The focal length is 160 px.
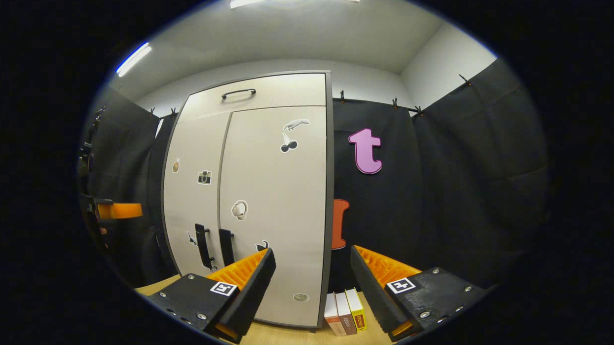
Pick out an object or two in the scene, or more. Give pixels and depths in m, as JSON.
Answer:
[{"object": "cabinet", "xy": [270, 190], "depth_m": 0.319}, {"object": "curved handle", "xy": [238, 93], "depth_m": 0.375}]

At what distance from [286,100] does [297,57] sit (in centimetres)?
156.9

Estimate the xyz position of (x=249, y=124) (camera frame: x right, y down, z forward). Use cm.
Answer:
(-14.1, -13.2, 34.8)

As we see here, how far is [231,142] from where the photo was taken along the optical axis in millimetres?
342

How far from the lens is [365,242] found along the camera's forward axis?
645 millimetres

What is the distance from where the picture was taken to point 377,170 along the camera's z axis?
0.712 meters

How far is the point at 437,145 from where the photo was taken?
630 mm

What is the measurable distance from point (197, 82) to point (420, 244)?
2793 mm

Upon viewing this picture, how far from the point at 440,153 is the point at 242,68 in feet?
6.851

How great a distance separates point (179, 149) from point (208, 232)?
0.929 ft

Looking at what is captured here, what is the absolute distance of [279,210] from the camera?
0.311 m

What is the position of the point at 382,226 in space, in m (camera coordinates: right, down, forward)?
(0.364, 0.293, 0.656)

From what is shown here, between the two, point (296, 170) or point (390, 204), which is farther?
point (390, 204)

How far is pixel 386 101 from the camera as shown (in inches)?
45.55

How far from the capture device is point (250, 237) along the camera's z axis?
303mm

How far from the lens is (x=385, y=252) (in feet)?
2.046

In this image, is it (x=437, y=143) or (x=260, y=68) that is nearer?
(x=437, y=143)

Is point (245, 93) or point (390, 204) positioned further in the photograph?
point (390, 204)
